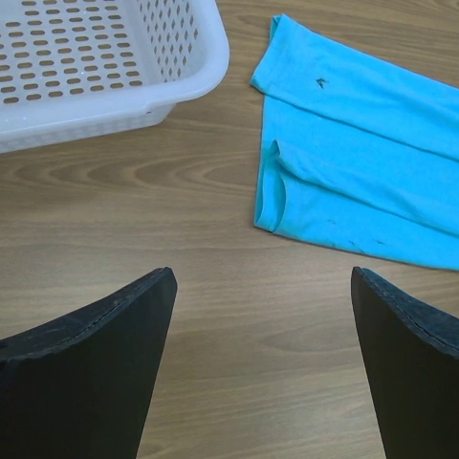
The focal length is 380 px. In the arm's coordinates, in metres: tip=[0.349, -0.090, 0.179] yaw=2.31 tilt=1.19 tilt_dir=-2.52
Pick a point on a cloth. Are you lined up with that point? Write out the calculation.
Cloth: at (390, 163)
Where the gripper would land, going straight down: (213, 311)
Offset right in the image ≈ 0.173 m
Offset up in the image ≈ 0.152 m
Image right, in the arm's axes = (cos(yaw), sin(yaw)) = (cos(2.31), sin(2.31)) = (-0.674, 0.739)
Image up, in the arm's axes = (-sin(yaw), cos(yaw)) = (-0.739, -0.674)
Move = offset right × image right + offset up × image up = 0.173 × (-0.674, 0.739) + 0.152 × (-0.739, -0.674) = (-0.229, 0.025) m
Goal = tip + move = (0.349, -0.090) + (-0.229, 0.025) = (0.120, -0.065) m
Length of the move = √((-0.229)² + 0.025²) = 0.230 m
Lined up (within 0.02 m)? 0.230 ≥ 0.02, so no
